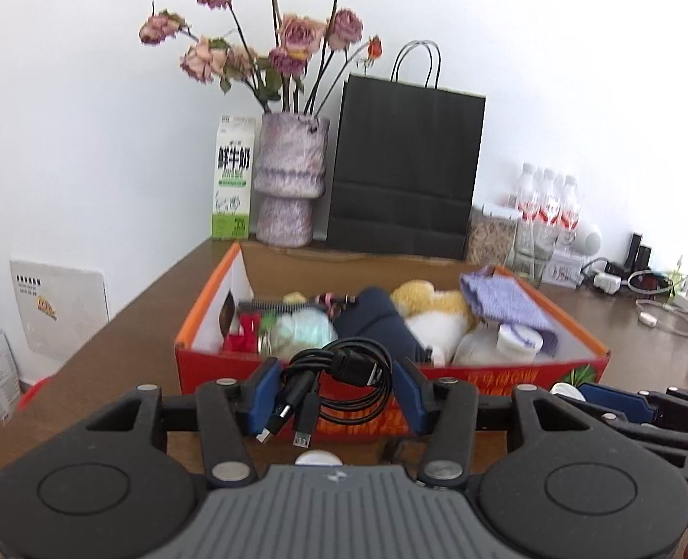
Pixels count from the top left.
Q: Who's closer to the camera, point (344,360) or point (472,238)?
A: point (344,360)
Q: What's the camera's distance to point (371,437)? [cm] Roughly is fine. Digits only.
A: 23
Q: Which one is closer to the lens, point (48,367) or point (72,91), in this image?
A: point (72,91)
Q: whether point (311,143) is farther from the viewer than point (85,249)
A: no
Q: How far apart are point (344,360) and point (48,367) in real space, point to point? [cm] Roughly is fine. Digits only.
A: 128
